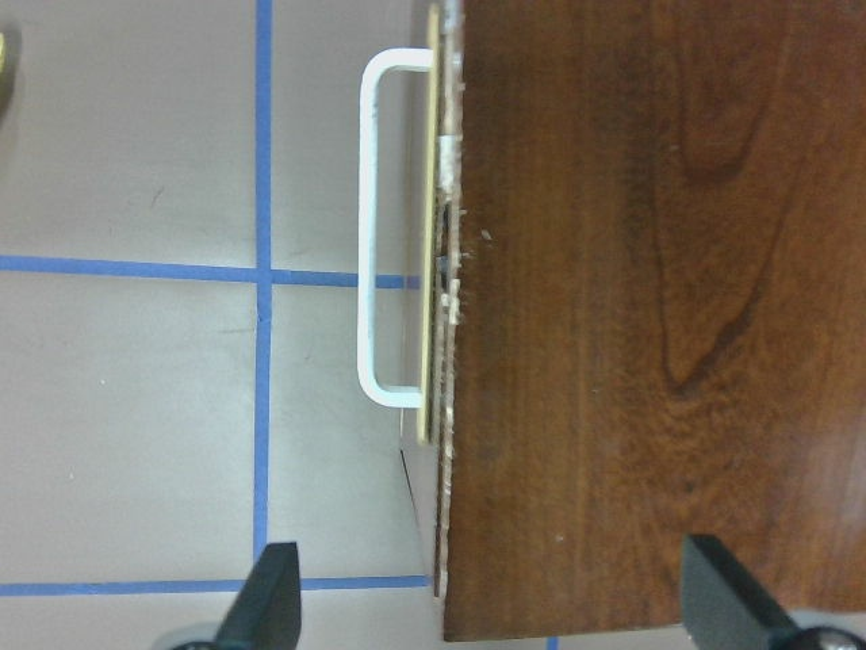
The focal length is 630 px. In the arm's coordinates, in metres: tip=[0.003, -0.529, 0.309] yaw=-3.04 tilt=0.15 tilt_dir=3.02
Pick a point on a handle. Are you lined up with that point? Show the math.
Handle: at (413, 60)
Going straight down, the gripper lands at: (429, 420)
Gap right in the image ≈ 0.000 m
Gap up in the image ≈ 0.159 m
Image right, in the arm's axes = (cos(yaw), sin(yaw)) = (cos(-3.04), sin(-3.04)) = (-0.995, -0.101)
Image up, in the arm's axes = (-sin(yaw), cos(yaw)) = (0.101, -0.995)
Move = gap right · image right + gap up · image up = 0.000 · (-0.995, -0.101) + 0.159 · (0.101, -0.995) = (0.016, -0.158) m
Goal = tip + move = (0.003, -0.529) + (0.016, -0.158) = (0.019, -0.687) m
Length of the move = √(0.016² + (-0.158)²) = 0.159 m
Lined up (within 0.02 m)? 0.159 ≥ 0.02, so no
